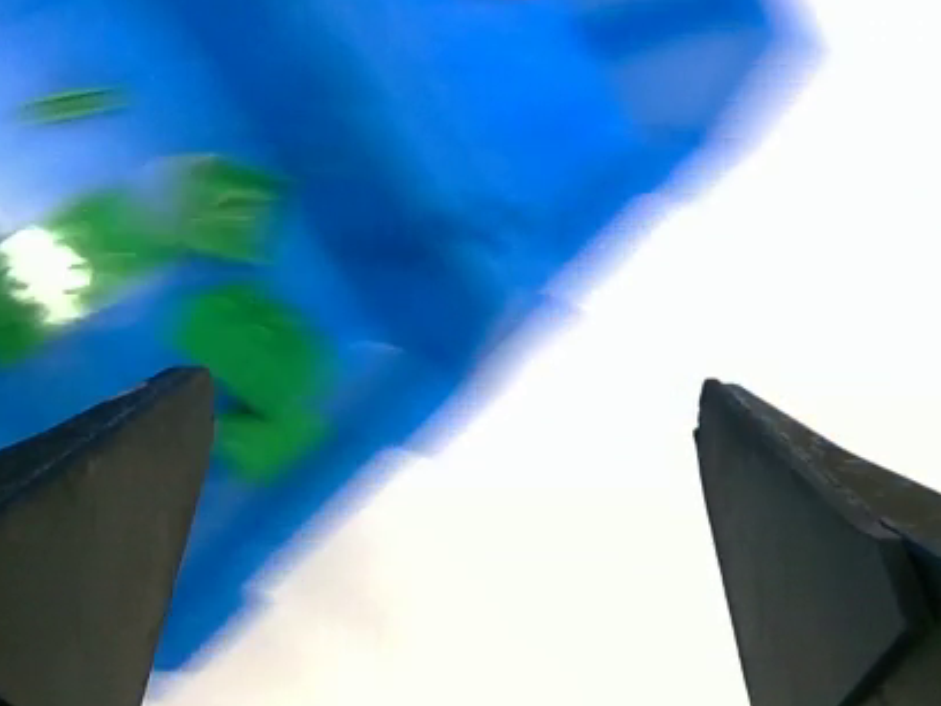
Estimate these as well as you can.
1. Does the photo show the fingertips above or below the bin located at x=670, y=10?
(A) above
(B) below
B
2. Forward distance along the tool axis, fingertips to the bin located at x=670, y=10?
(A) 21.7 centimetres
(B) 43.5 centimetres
A
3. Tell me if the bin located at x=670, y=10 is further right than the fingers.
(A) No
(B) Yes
B
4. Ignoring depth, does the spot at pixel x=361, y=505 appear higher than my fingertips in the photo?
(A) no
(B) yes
A
